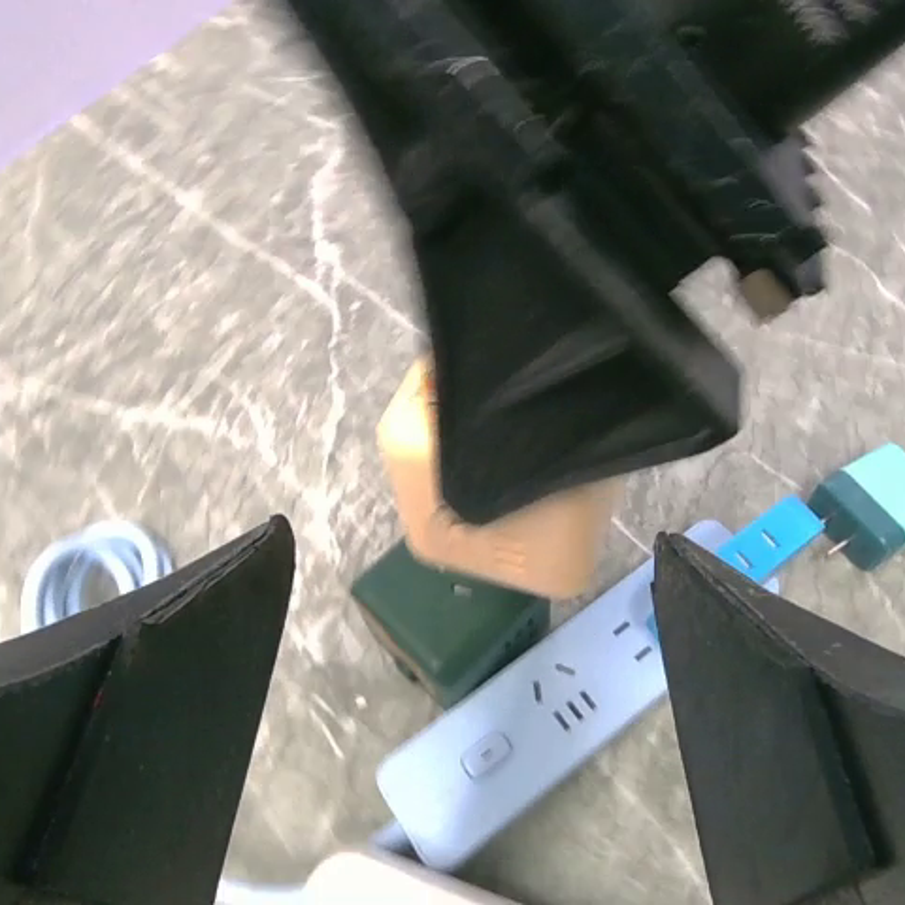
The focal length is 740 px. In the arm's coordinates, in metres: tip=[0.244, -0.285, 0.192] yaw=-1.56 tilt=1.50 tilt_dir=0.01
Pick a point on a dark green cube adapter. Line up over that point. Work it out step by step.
Dark green cube adapter: pixel (451, 630)
Going straight down, the gripper lands at: (508, 740)
Error right in the image: about -0.020 m
Error up in the image: about 0.031 m
Image right, in the arm's axes = (cos(yaw), sin(yaw)) = (cos(-1.56), sin(-1.56)) = (0.011, -1.000)
Image up, in the arm's axes = (-sin(yaw), cos(yaw)) = (1.000, 0.011)
Move = error right * image right + error up * image up = -0.020 * (0.011, -1.000) + 0.031 * (1.000, 0.011) = (0.031, 0.020) m
Goal = tip + move = (0.244, -0.285) + (0.031, 0.020) = (0.275, -0.265) m
Length of the move = sqrt(0.031^2 + 0.020^2) = 0.037 m
Lined up already (within 0.02 m)? 0.037 >= 0.02, so no
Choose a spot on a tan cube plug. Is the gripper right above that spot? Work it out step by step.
Tan cube plug: pixel (543, 547)
Going straight down, the gripper lands at: (508, 740)
Error right in the image: about 0.014 m
Error up in the image: about 0.026 m
Image right, in the arm's axes = (cos(yaw), sin(yaw)) = (cos(-1.56), sin(-1.56)) = (0.011, -1.000)
Image up, in the arm's axes = (-sin(yaw), cos(yaw)) = (1.000, 0.011)
Move = error right * image right + error up * image up = 0.014 * (0.011, -1.000) + 0.026 * (1.000, 0.011) = (0.026, -0.014) m
Goal = tip + move = (0.244, -0.285) + (0.026, -0.014) = (0.270, -0.299) m
Length of the move = sqrt(0.026^2 + (-0.014)^2) = 0.030 m
Lined up (within 0.02 m)? 0.030 >= 0.02, so no
